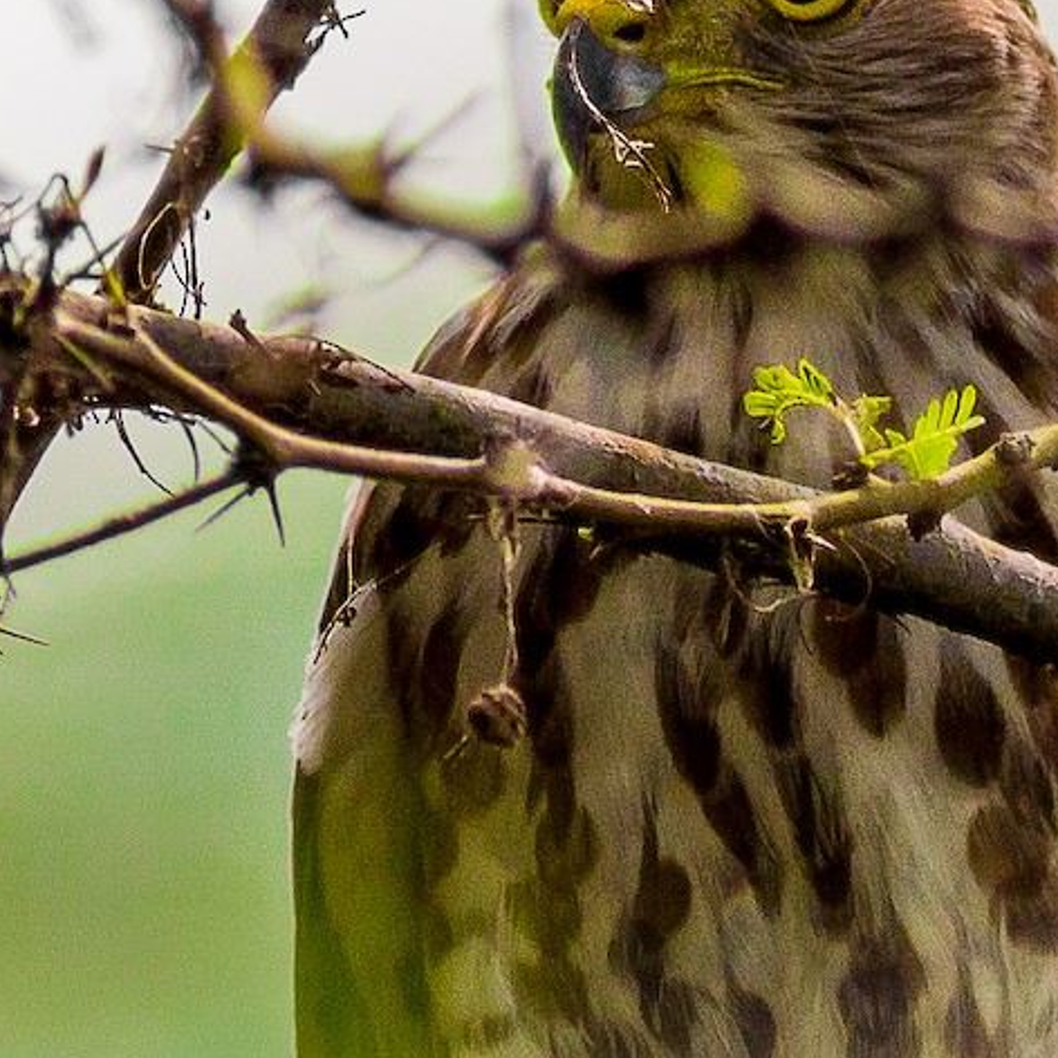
Q: Estimate how far from the lens the surface at [375, 790] is. Use a full sentence.
A: The surface at [375, 790] is at a depth of 406 millimetres.
Q: Is the small green sprout @ [866, 420] less than 200 millimetres out from the lens? Yes or no?
A: no
Q: Determine whether the surface at [756, 765] is positioned farther from the camera than the surface at [66, 355]. Yes or no?
A: yes
Q: Compute the depth of the surface at [826, 79] in camera coordinates. Use a full sentence.
A: The photo places the surface at [826, 79] at a depth of 407 millimetres.
Q: How long would a straight line from the small green sprout @ [866, 420] to the surface at [66, 355] be? Use a full sentence.
A: As the crow flies, the small green sprout @ [866, 420] to the surface at [66, 355] is 72 millimetres.
